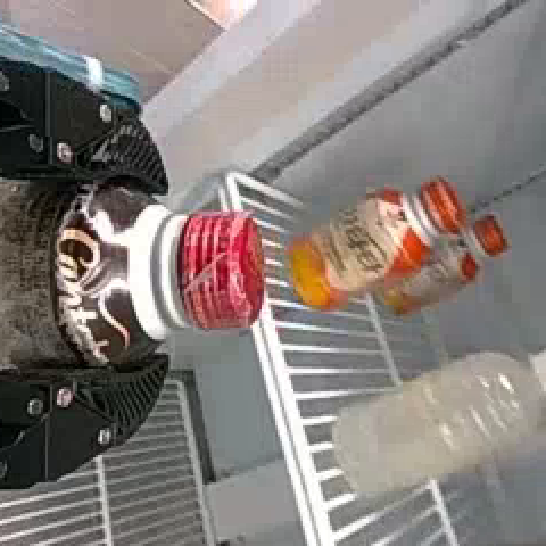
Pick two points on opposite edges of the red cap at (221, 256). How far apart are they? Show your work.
True span ~ 3.8 cm
Opposite edges: (221, 212), (221, 326)
Span in pixels = 326 - 212 = 114 px
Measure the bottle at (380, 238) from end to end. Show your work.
True span ~ 13.1 cm
Opposite edges: (292, 283), (459, 199)
Span in pixels = sqrt((459 - 292)**2 + (283 - 199)**2) = 187 px
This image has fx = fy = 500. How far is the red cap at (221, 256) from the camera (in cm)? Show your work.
Distance from the camera = focal length * true span / span in pixels = 500 * 3.8 / 114 = 16.7 cm
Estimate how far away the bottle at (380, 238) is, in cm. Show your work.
Distance from the camera = focal length * true span / span in pixels = 500 * 13.1 / 187 = 35.0 cm
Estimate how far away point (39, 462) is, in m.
0.118
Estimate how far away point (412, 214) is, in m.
0.331
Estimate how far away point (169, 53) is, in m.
1.107
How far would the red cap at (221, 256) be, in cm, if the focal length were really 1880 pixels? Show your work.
Distance from the camera = focal length * true span / span in pixels = 1880 * 3.8 / 114 = 62.7 cm
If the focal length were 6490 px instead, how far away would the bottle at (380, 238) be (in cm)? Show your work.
Distance from the camera = focal length * true span / span in pixels = 6490 * 13.1 / 187 = 454.6 cm
